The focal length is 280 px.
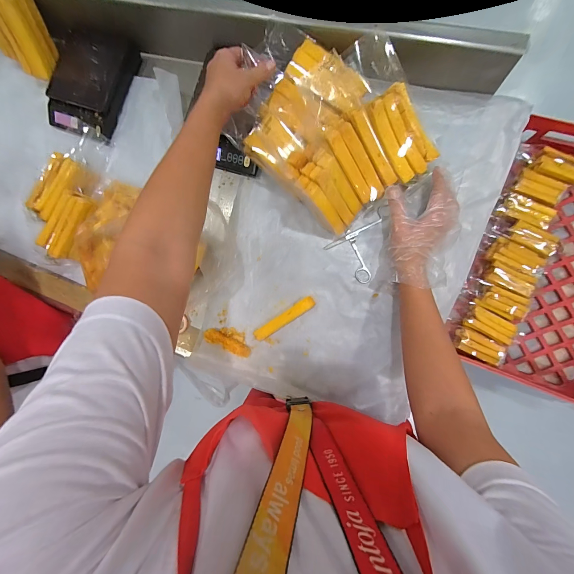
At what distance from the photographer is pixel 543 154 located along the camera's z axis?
0.83 meters

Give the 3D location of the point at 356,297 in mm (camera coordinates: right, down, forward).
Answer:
(123, 19, 491)

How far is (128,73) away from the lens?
58.6 cm

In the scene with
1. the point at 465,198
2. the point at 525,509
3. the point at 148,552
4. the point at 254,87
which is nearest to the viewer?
the point at 148,552

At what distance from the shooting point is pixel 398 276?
42.0cm

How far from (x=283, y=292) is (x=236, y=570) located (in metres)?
0.40

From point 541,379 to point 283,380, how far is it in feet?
2.91

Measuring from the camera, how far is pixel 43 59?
0.59m

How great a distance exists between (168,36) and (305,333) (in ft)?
2.31

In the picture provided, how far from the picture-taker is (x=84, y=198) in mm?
537

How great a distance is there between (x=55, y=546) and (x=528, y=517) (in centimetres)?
29.7

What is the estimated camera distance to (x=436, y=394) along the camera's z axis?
0.34 m

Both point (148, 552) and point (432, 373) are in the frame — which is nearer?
point (148, 552)

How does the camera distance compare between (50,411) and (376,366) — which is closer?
(50,411)

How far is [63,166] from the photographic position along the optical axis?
558 millimetres

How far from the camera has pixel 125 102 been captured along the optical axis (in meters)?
0.60

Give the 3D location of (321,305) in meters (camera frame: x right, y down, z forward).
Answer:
(0.063, 0.034, 0.503)

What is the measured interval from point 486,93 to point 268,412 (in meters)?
0.58

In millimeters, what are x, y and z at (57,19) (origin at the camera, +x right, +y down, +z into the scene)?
(-482, -560, 581)

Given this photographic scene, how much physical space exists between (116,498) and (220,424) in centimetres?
11.3

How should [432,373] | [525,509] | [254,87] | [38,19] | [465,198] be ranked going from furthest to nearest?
[38,19]
[465,198]
[254,87]
[432,373]
[525,509]

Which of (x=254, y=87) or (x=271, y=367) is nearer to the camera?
(x=254, y=87)

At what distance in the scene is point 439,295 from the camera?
0.48m
